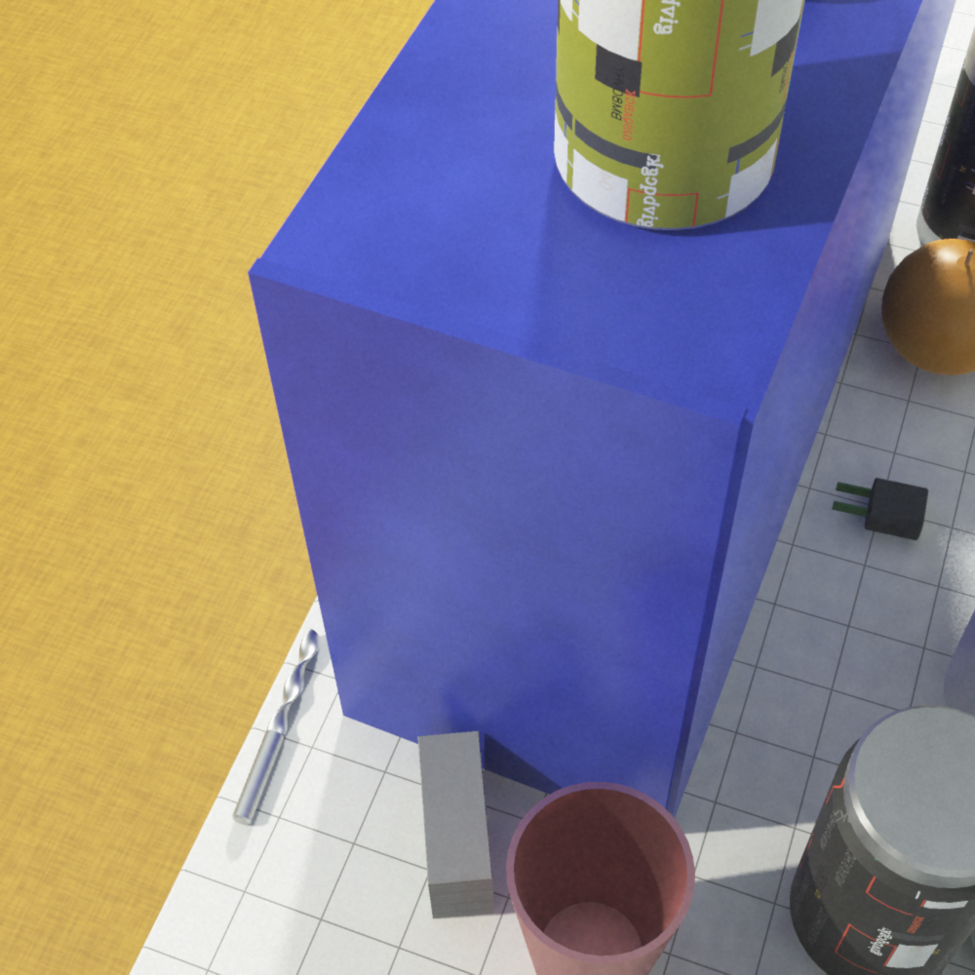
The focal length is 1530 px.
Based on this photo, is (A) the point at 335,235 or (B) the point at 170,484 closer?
(A) the point at 335,235

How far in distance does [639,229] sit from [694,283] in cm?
2.9

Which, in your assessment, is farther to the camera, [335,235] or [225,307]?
[225,307]

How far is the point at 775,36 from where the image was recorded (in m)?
0.442

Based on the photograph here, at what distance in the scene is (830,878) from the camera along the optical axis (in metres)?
0.614

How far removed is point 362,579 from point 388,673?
7.8 centimetres

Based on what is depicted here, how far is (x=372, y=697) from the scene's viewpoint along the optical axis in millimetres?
721

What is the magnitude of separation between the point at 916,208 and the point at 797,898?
46.4 cm

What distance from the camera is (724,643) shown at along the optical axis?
2.171 ft

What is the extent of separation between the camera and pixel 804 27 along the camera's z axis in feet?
1.823

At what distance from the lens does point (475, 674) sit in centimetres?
65.7

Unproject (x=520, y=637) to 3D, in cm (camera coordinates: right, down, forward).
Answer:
(1.3, 6.0, 61.4)

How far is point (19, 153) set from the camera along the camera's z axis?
6.558 ft

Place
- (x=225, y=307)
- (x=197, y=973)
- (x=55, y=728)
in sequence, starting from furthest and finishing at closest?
(x=225, y=307) > (x=55, y=728) > (x=197, y=973)

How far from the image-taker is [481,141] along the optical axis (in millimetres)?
525

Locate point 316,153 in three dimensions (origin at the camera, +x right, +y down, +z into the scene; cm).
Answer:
(-22.2, -43.4, 198.9)

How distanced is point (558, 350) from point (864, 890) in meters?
0.262
